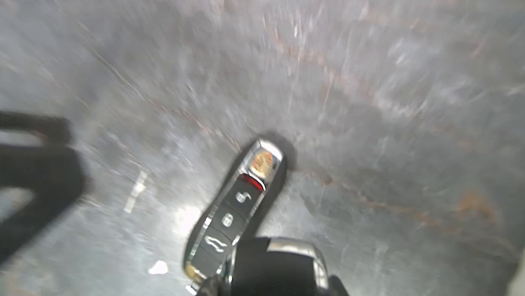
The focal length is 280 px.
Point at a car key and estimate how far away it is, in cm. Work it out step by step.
Position in the image: (230, 221)
Edges: (213, 201), (256, 228)
Size in the image = √((256 - 213)² + (228 - 201)²) = 51 px
Real size ≈ 2.5 cm
Distance = focal length × real size / size in the image = 280 × 2.5 / 51 = 13.7 cm
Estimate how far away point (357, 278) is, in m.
0.143
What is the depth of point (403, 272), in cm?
13.9
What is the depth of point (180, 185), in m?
0.167
